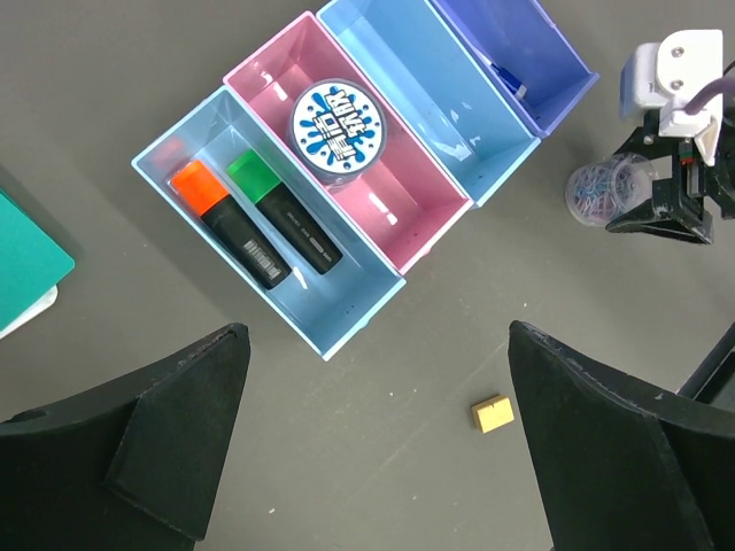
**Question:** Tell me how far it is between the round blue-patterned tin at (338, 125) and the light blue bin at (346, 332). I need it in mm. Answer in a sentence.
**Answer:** The estimated distance from the light blue bin at (346, 332) to the round blue-patterned tin at (338, 125) is 133 mm.

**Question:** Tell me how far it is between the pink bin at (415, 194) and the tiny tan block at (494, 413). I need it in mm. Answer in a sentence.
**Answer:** The estimated distance from the tiny tan block at (494, 413) to the pink bin at (415, 194) is 202 mm.

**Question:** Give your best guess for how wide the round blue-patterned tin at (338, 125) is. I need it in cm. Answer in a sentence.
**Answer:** The round blue-patterned tin at (338, 125) measures 6.2 cm across.

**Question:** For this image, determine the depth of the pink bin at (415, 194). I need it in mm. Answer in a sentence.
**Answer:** The pink bin at (415, 194) has a depth from the camera of 366 mm.

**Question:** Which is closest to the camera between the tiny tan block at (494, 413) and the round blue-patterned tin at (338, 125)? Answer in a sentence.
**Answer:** Looking at the tiny tan block at (494, 413) and the round blue-patterned tin at (338, 125), what sits nearer the lens is the round blue-patterned tin.

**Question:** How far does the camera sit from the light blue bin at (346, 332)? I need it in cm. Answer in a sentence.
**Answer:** The depth of the light blue bin at (346, 332) is 29.1 cm.

